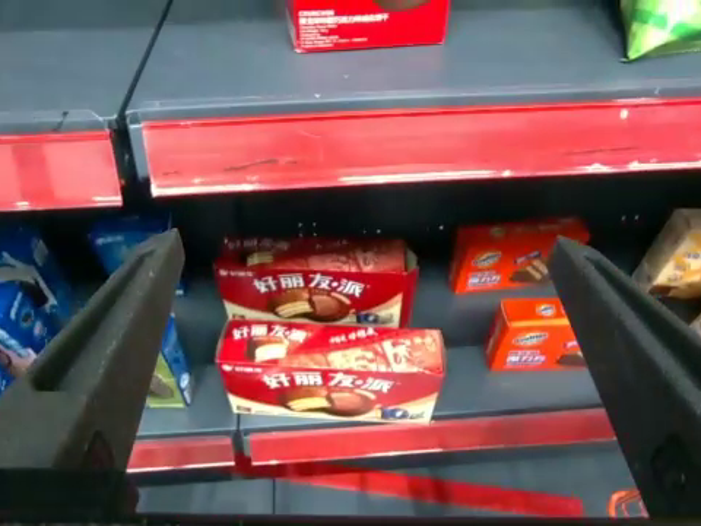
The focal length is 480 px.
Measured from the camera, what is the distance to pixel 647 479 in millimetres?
86

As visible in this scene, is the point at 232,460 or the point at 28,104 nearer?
the point at 28,104

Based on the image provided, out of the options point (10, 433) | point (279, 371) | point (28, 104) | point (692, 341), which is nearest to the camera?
point (10, 433)

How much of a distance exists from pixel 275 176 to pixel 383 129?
0.067 metres

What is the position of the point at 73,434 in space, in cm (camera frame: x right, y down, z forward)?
(-4.1, 2.5, 6.8)

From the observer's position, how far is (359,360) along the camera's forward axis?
0.495m

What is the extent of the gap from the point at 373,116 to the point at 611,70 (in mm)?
142

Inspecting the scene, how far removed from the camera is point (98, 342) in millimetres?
84

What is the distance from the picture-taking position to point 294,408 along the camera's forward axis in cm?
54.4

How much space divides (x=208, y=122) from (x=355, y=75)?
0.087 meters

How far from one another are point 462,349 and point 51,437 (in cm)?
60.8

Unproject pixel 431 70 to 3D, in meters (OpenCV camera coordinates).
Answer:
(0.046, -0.111, 0.274)

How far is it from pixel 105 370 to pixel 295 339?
429mm

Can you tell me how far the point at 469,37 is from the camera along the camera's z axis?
0.296m

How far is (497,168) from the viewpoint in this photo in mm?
282

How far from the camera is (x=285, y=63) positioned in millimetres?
278

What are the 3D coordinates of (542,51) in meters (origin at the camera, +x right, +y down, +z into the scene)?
(0.114, -0.126, 0.285)

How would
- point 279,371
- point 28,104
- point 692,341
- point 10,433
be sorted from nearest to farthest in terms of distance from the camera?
1. point 10,433
2. point 692,341
3. point 28,104
4. point 279,371

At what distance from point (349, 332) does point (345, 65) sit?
29.6 centimetres

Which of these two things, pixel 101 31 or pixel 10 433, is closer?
pixel 10 433

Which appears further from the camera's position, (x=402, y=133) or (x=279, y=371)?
(x=279, y=371)

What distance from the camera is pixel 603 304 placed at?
10.0cm

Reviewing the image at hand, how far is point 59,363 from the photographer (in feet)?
0.258
